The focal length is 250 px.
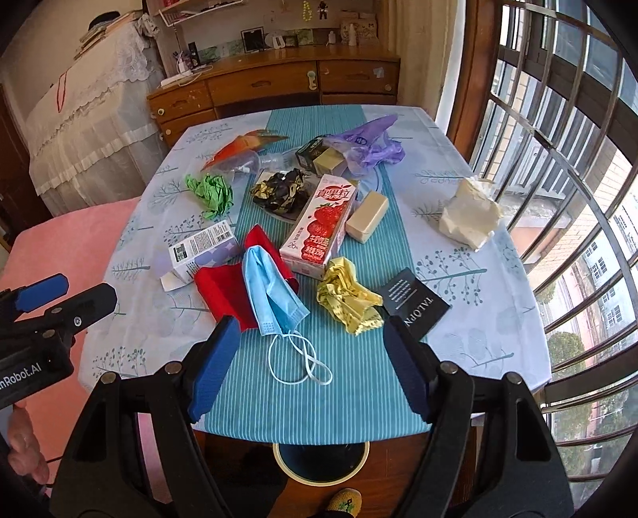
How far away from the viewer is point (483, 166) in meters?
0.758

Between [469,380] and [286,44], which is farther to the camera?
[286,44]

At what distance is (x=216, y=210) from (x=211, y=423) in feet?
0.945

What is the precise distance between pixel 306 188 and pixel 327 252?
135 millimetres

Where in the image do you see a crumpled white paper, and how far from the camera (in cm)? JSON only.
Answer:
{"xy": [468, 216], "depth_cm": 26.5}

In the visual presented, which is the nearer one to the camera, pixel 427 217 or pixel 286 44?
pixel 427 217

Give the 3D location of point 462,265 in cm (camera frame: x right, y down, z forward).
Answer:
(19.5, 2.0, 27.6)

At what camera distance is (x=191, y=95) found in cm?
88.5

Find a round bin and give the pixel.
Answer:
[320, 458]

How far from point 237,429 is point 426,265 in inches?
11.31

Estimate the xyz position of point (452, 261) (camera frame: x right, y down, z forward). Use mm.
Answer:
(182, 14, 281)

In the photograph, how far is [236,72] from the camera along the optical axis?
0.823 m

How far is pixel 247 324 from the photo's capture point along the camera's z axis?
229 millimetres

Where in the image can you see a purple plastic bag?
(367, 145)

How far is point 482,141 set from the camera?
724 millimetres

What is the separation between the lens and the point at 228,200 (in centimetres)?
34.4

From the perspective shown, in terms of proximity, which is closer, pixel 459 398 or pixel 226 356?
pixel 459 398

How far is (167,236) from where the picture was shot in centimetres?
34.5

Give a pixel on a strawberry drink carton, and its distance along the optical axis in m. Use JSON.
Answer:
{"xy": [319, 227], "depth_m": 0.274}

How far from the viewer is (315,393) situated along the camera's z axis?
0.692 feet

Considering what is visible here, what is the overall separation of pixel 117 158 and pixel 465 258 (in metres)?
1.613

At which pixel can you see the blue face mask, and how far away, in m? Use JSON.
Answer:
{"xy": [270, 295], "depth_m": 0.230}
